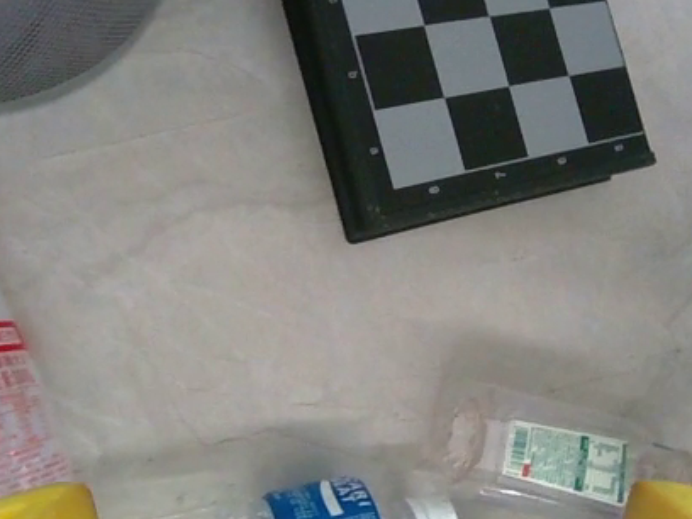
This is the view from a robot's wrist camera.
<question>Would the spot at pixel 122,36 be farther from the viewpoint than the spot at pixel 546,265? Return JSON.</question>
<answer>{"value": false}</answer>
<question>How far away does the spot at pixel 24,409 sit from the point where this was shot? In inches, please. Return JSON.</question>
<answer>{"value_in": 10.5}</answer>
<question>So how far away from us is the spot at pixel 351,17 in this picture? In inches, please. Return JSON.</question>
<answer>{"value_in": 13.3}</answer>
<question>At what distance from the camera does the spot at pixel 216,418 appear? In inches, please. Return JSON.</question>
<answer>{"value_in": 13.2}</answer>
